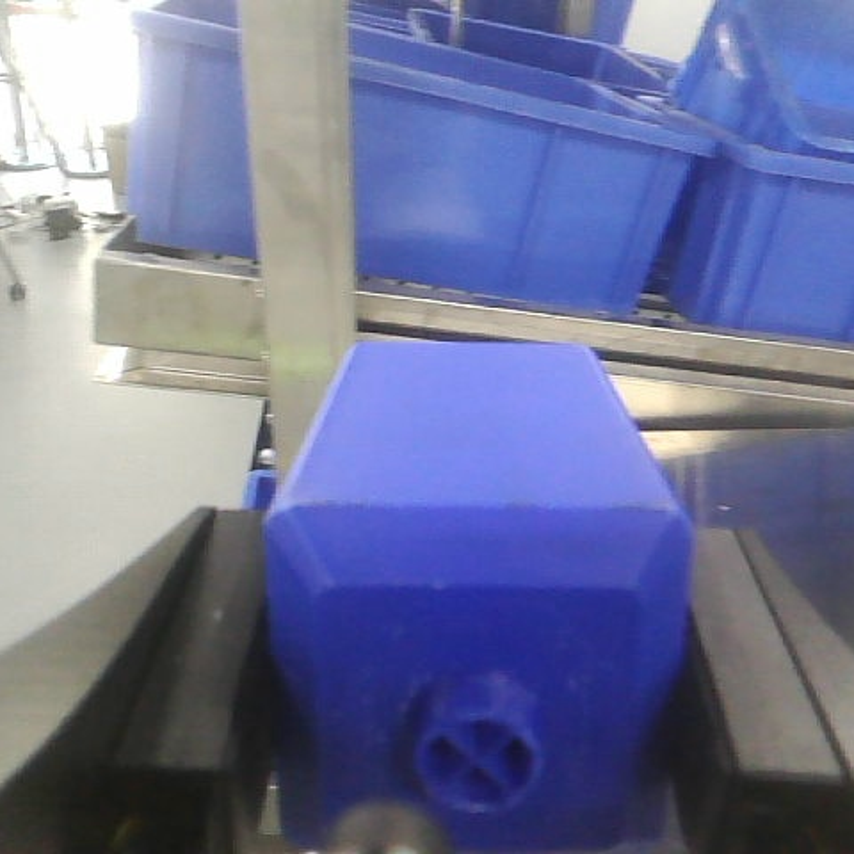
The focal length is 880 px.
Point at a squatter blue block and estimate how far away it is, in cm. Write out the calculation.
Pixel: (470, 536)
Edges: (267, 591), (689, 603)
Apparent span = √((689 - 267)² + (603 - 591)²) = 422 px
Physical span ≈ 4.1 cm
Depth = focal length × physical span / apparent span = 880 × 4.1 / 422 = 8.5 cm
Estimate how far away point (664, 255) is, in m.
0.82
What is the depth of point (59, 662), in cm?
7.7
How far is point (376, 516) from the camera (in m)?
0.08
